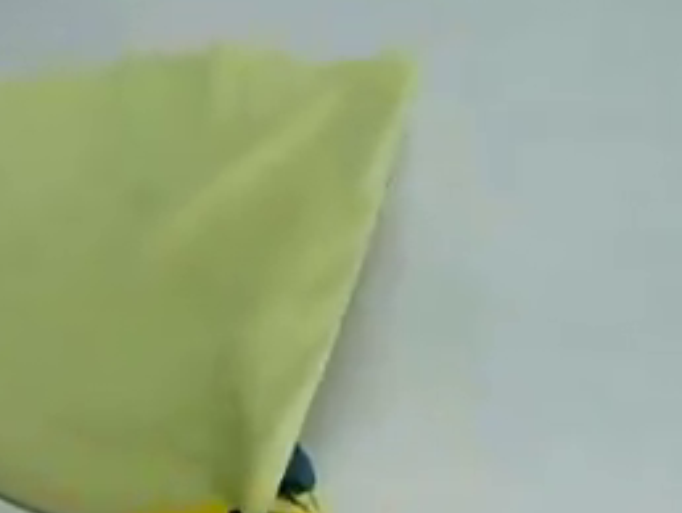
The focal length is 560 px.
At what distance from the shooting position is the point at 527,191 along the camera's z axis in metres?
0.187

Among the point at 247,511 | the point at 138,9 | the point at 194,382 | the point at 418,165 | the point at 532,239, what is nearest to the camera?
the point at 247,511

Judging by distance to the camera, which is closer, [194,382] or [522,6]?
[194,382]

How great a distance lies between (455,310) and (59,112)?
0.710 feet

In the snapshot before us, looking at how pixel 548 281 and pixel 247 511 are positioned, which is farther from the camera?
pixel 548 281

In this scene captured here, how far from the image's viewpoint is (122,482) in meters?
0.129

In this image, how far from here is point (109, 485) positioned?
12.9 centimetres

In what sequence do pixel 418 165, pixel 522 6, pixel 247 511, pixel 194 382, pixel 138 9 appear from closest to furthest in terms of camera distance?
pixel 247 511 → pixel 194 382 → pixel 418 165 → pixel 522 6 → pixel 138 9

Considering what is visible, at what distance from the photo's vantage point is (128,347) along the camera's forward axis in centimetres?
15.5

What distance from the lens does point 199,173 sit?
0.200 metres

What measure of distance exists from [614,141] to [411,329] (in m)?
0.117

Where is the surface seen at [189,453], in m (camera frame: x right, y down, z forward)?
(-0.037, 0.051, 0.132)

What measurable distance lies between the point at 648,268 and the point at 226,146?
0.158 m

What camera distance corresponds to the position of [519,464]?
5.11 inches

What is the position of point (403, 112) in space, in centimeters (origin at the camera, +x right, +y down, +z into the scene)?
(2.6, -5.7, 21.7)

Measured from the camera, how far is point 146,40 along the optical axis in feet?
0.997

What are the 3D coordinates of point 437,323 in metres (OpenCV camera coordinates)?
(0.028, 0.019, 0.159)

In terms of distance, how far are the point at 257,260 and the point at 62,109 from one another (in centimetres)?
16.0

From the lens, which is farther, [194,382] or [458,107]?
[458,107]

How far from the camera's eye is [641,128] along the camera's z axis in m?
0.202

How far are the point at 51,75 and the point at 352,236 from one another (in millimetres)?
230

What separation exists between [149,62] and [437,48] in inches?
5.84

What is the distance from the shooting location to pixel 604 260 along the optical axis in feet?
0.541
